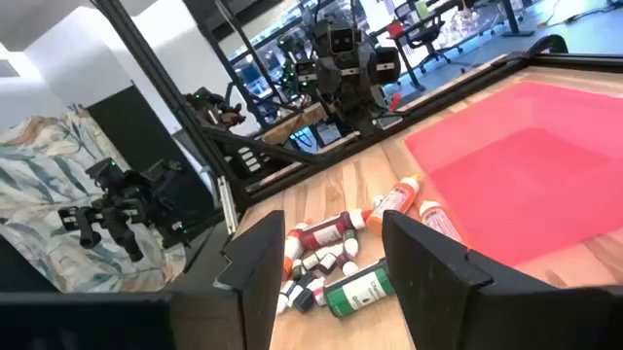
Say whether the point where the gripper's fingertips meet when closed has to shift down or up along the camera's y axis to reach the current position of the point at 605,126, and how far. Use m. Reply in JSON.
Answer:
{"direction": "up", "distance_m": 0.074}

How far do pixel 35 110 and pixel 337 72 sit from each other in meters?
3.108

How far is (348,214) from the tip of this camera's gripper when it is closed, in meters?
0.349

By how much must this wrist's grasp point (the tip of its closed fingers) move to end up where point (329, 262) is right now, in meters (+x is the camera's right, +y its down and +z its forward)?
(0.014, 0.096, 0.300)

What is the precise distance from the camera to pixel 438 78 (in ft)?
11.207

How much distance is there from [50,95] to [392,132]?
326.6cm

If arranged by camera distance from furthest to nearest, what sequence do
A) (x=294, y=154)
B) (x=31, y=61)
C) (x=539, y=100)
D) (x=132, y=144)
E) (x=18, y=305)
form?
(x=31, y=61) > (x=132, y=144) > (x=294, y=154) > (x=539, y=100) > (x=18, y=305)

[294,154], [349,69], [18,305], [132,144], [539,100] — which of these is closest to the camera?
[18,305]

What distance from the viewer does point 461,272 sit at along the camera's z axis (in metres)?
0.064

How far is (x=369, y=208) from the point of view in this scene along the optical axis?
49.8cm

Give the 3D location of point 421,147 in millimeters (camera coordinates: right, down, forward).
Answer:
(165, -40, 471)

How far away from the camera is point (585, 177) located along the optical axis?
321 mm

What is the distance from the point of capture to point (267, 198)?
0.815m

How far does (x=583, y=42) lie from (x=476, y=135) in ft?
10.575

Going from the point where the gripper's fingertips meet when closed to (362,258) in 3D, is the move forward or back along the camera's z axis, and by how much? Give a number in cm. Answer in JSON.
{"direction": "forward", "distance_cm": 29.2}

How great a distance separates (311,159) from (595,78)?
0.536 meters

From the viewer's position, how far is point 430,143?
47.0cm

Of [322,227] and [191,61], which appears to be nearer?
[322,227]

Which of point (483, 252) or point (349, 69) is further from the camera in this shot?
point (349, 69)

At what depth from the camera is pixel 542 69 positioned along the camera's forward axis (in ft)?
1.997

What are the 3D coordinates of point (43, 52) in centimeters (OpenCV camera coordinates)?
(-229.0, -104.0, 269.4)

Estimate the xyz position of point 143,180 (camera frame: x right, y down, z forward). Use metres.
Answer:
(-0.434, 0.016, 0.822)

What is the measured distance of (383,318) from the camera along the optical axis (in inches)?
12.00

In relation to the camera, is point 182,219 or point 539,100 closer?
point 539,100

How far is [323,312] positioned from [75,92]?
3348 millimetres

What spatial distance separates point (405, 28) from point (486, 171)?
12.194 feet

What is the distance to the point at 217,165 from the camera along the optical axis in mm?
787
